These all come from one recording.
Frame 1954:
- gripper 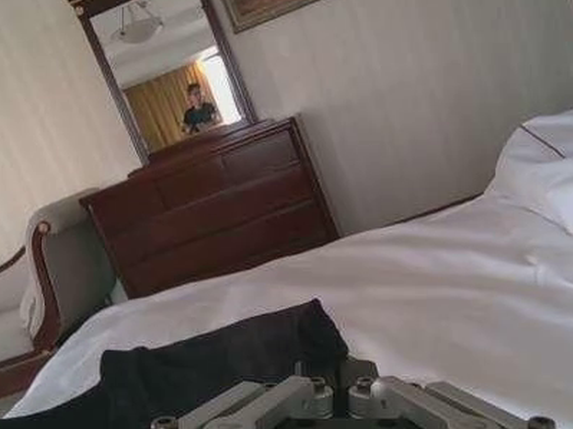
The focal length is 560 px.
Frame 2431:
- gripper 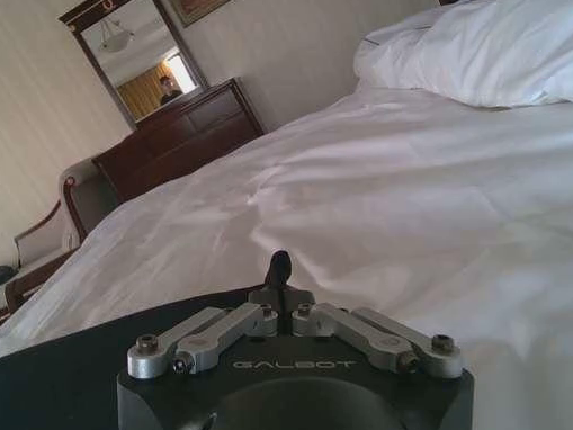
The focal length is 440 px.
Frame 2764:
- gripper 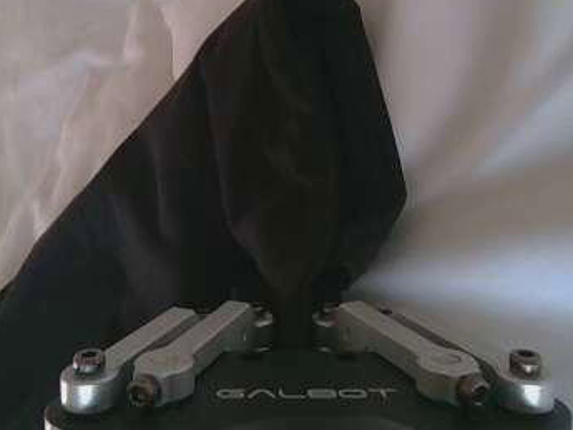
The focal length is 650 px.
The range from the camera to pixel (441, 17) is 0.21 m.
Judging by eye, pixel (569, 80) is 0.17 m from the camera.
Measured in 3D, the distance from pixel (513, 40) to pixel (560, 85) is 0.02 m.
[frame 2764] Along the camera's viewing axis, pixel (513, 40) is 0.18 m out.
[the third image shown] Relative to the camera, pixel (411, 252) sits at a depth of 0.20 m.
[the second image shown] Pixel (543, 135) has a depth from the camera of 0.43 m.
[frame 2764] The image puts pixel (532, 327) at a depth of 0.17 m.
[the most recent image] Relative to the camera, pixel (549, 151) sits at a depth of 0.17 m.
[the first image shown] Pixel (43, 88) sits 3.23 m from the camera.
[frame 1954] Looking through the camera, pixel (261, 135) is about 2.72 m away.
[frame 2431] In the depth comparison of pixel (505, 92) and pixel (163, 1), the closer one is pixel (505, 92).
